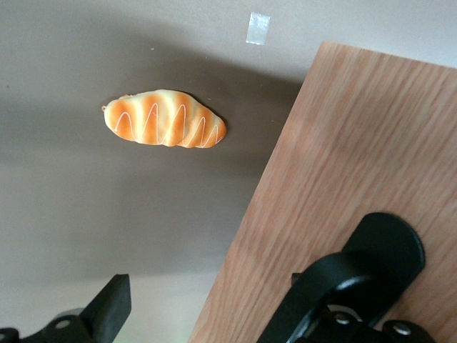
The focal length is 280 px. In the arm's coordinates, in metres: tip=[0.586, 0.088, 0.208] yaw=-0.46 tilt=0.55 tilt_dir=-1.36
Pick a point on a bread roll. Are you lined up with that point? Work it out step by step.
Bread roll: at (165, 118)
Where the gripper would land: (159, 139)
Offset right in the picture ≈ 0.009 m
Offset up in the picture ≈ 0.024 m
Picture right, in the arm's axes = (cos(yaw), sin(yaw)) = (cos(-0.46), sin(-0.46)) = (0.896, -0.444)
Picture up, in the arm's axes = (-sin(yaw), cos(yaw)) = (0.444, 0.896)
Move = offset right × picture right + offset up × picture up = 0.009 × (0.896, -0.444) + 0.024 × (0.444, 0.896) = (0.019, 0.018) m
Goal = tip + move = (0.586, 0.088) + (0.019, 0.018) = (0.605, 0.106) m
Distance to move = √(0.019² + 0.018²) = 0.026 m
Lined up (within 0.02 m)? 0.026 ≥ 0.02, so no
